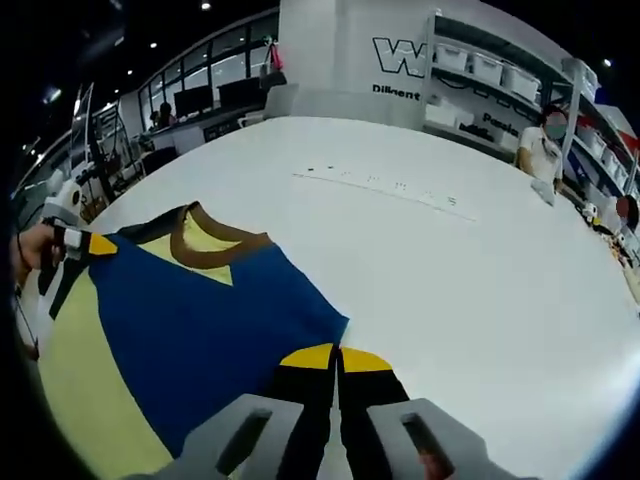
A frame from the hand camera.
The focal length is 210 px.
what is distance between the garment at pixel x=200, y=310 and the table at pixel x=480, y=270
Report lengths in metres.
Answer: Close to 0.259m.
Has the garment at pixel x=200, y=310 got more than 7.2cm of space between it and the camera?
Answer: yes
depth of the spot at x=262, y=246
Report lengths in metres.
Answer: Roughly 0.188m from the viewpoint.
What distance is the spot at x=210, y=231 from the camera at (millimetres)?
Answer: 203mm from the camera.
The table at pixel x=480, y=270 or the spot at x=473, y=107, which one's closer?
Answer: The table at pixel x=480, y=270 is nearer the lens.
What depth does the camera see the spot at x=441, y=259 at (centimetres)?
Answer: I'd say 18.9cm.
